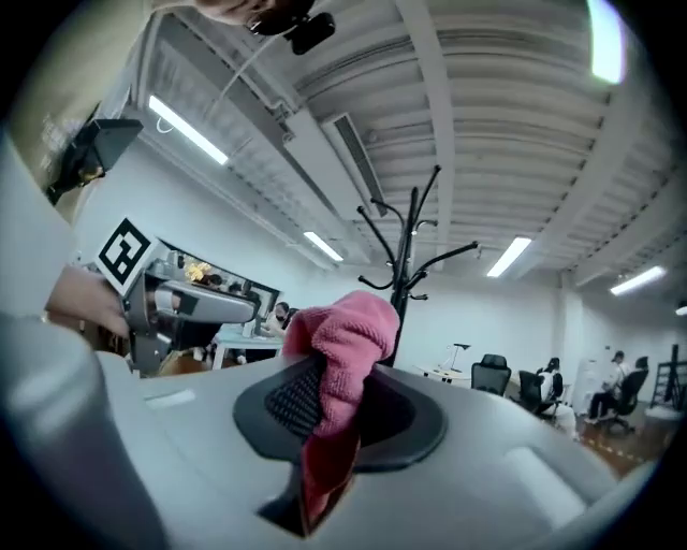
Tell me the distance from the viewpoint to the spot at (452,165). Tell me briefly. That's 1.15 m.
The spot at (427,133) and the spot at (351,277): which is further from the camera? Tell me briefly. The spot at (351,277) lies farther out.
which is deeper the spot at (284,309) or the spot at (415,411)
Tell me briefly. The spot at (284,309) is the more distant one.
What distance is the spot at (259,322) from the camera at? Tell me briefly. Looks like 1.47 m.
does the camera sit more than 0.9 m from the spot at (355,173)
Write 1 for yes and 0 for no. 1
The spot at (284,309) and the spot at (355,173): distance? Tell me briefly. ~1.82 m
